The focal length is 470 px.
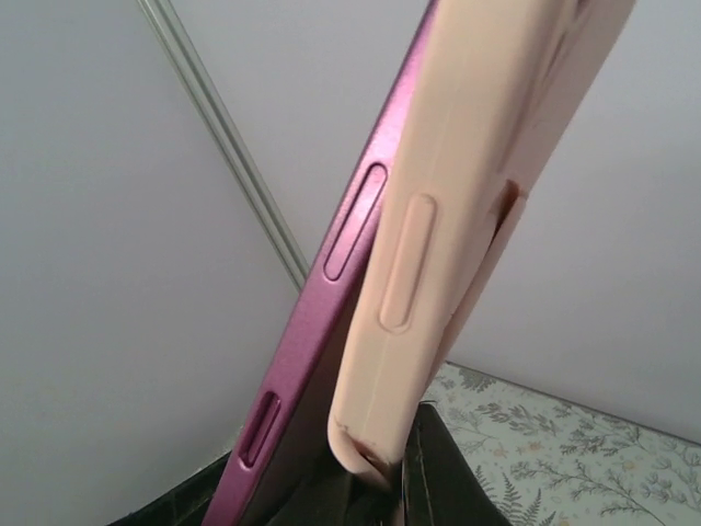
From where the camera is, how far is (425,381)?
0.212 feet

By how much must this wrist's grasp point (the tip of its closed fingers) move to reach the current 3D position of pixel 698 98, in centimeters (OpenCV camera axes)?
(21.6, -14.1, 19.3)

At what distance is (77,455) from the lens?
2.157ft

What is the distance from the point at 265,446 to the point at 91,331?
2.173 ft

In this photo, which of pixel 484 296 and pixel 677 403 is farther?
pixel 484 296

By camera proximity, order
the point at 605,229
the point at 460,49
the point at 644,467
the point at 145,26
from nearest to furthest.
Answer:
1. the point at 460,49
2. the point at 605,229
3. the point at 644,467
4. the point at 145,26

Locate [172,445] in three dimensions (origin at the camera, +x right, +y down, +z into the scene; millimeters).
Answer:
(-276, 284, 743)

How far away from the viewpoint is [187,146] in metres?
0.701

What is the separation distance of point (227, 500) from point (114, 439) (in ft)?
2.329

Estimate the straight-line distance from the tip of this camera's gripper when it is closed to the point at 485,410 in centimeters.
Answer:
54.1

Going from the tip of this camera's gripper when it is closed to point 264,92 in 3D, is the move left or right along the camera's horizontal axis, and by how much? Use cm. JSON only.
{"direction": "left", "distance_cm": 11.8}

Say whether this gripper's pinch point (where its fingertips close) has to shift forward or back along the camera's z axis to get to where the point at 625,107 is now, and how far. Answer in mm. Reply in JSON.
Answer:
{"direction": "forward", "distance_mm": 227}

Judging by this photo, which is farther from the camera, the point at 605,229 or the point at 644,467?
the point at 644,467

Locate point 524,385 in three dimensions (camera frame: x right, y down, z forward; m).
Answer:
(0.228, 0.160, 0.600)

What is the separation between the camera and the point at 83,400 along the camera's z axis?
2.145 feet

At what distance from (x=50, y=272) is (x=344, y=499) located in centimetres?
66.6

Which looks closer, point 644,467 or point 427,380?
point 427,380

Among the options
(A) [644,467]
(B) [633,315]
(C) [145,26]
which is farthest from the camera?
(C) [145,26]

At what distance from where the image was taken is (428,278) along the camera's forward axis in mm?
59

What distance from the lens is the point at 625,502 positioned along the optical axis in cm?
43.2

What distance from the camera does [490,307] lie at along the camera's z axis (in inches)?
21.87

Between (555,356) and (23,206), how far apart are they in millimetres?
656

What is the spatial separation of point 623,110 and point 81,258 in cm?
63.4

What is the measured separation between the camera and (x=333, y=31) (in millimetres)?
474

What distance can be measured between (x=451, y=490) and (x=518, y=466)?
20.46 inches

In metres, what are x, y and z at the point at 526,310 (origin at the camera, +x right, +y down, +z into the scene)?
(0.198, 0.054, 0.516)

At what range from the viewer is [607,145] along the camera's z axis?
34.6 cm
